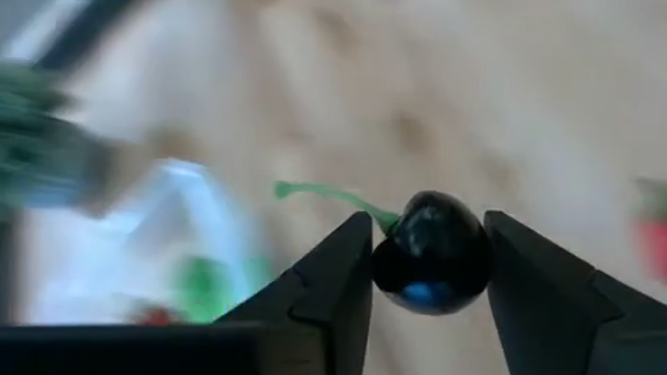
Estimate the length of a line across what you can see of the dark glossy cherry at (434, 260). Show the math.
True size ≈ 2.6 cm
Opposite edges: (400, 305), (471, 213)
Apparent size = √((471 - 400)² + (305 - 213)²) = 116 px
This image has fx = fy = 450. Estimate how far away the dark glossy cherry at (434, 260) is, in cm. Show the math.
Distance = focal length · true size / apparent size = 450 · 2.6 / 116 = 10.1 cm
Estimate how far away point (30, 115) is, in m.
0.394
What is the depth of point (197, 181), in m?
0.297
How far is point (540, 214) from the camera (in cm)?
23.0
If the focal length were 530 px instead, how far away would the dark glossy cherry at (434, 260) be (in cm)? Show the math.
Distance = focal length · true size / apparent size = 530 · 2.6 / 116 = 11.9 cm
